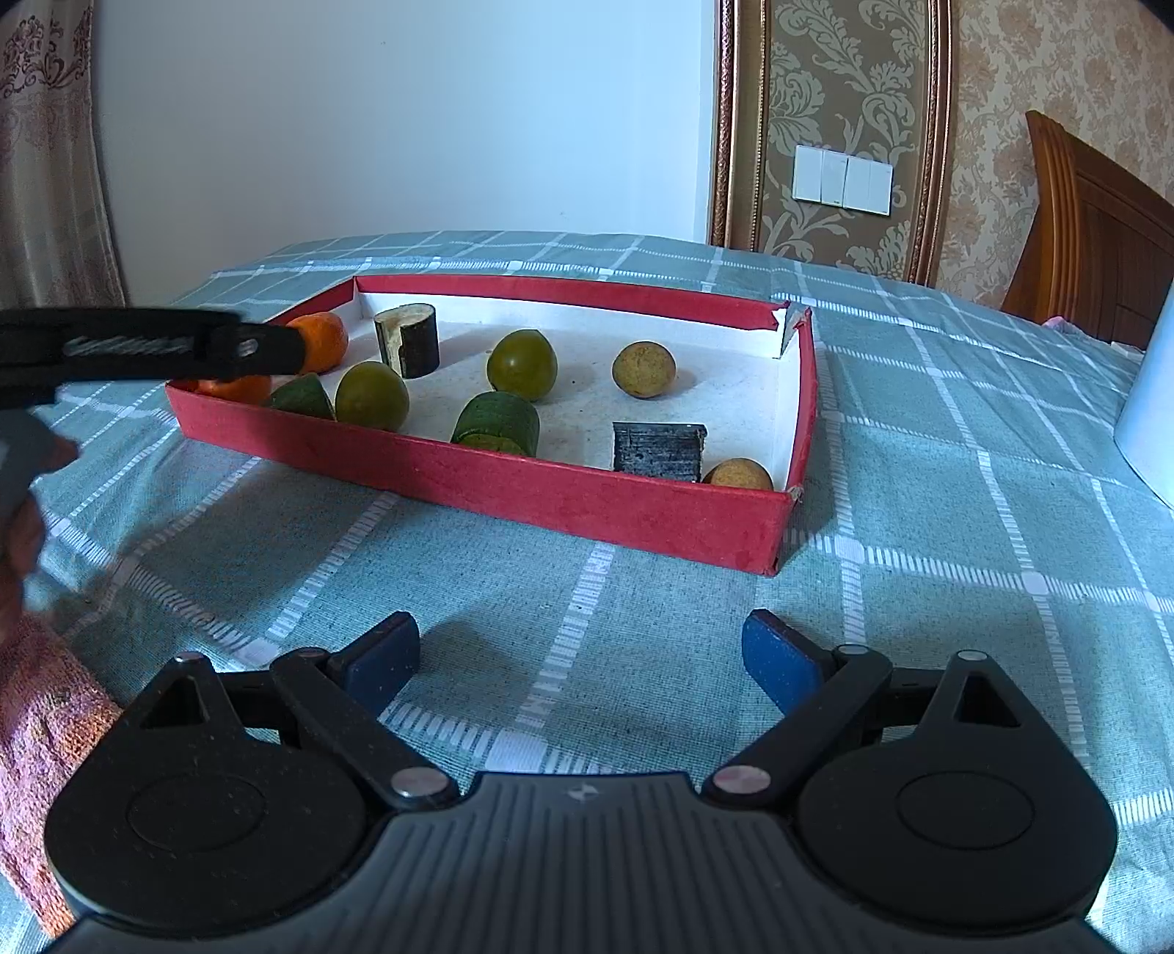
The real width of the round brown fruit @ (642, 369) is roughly 1.1 inches.
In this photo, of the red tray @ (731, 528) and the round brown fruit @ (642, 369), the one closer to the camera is the red tray.
